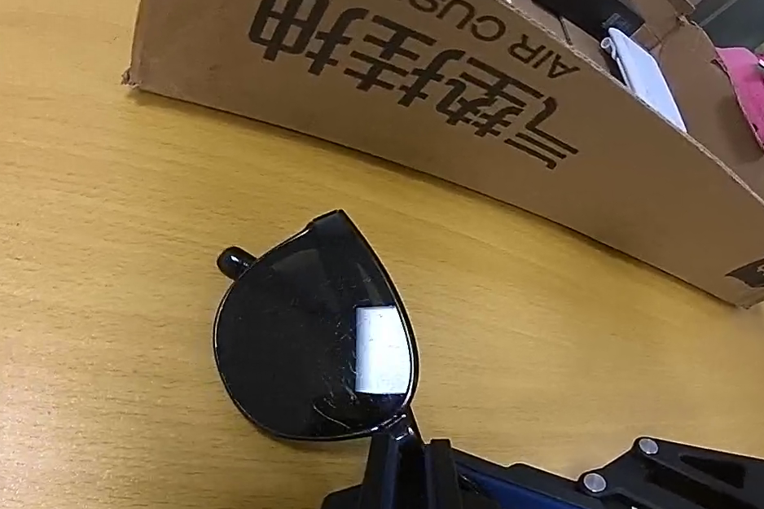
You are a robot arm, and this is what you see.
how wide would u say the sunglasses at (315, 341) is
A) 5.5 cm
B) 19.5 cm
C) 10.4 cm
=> A)
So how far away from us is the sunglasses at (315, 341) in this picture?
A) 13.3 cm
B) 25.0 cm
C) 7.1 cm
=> A)
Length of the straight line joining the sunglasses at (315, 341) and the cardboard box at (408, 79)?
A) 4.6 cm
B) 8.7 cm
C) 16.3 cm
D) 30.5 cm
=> B)
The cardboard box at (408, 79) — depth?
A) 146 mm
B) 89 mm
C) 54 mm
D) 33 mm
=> A)
